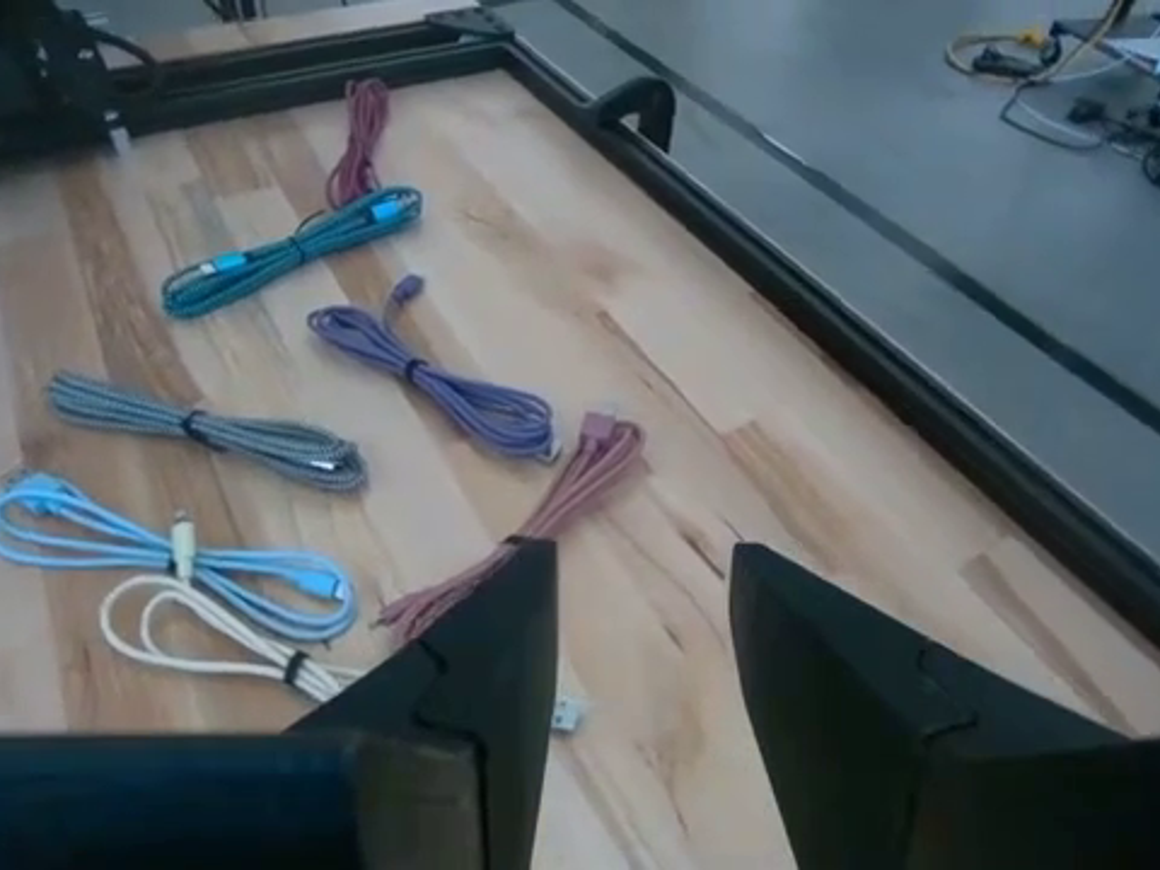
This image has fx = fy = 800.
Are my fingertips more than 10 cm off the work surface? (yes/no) Yes.
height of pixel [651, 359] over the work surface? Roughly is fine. It's 0 cm up.
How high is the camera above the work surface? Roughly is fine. It's 30 cm up.
